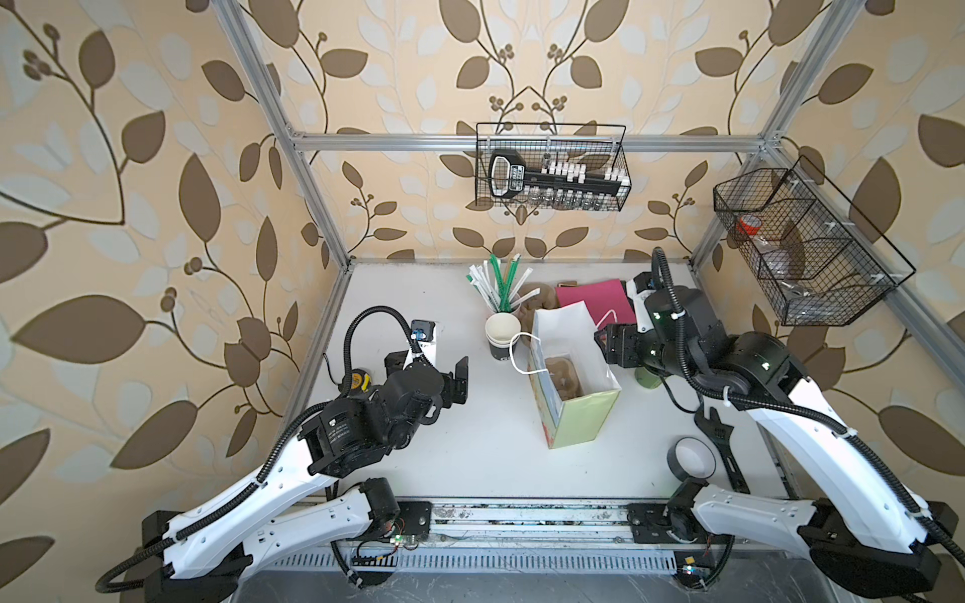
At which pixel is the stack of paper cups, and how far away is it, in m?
(501, 327), 0.917 m
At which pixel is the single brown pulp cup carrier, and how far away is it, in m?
(561, 370), 0.955 m
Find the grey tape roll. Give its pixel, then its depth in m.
(688, 458), 0.836 m
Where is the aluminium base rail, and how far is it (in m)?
(461, 524), 0.766 m
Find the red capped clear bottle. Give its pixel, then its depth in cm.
(747, 224), 88.2 cm
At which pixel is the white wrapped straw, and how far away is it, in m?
(480, 277), 0.943 m
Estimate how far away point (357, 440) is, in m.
0.44
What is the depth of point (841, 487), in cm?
39.0
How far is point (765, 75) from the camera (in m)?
0.82
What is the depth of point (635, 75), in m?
0.83
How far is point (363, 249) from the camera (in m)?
1.24
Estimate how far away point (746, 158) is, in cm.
96.8
